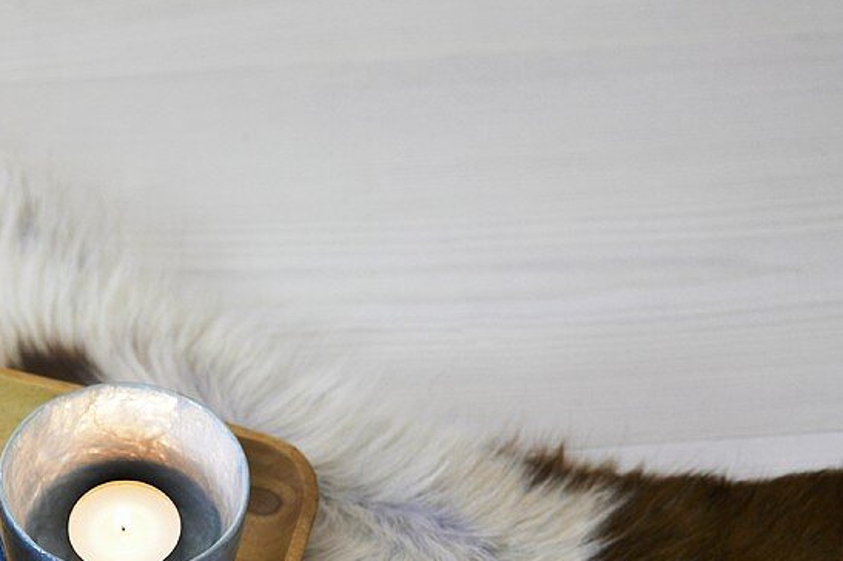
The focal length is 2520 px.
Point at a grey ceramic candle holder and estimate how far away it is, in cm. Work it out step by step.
Position in the image: (122, 453)
Endpoints: (0, 504), (247, 498)
Apparent span = sqrt((247 - 0)**2 + (504 - 498)**2) = 247 px
Physical span ~ 8.2 cm
Distance from the camera = focal length * physical span / apparent span = 2520 * 8.2 / 247 = 83.7 cm
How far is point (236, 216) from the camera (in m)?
1.02
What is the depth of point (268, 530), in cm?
86.1
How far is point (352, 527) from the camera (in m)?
0.90
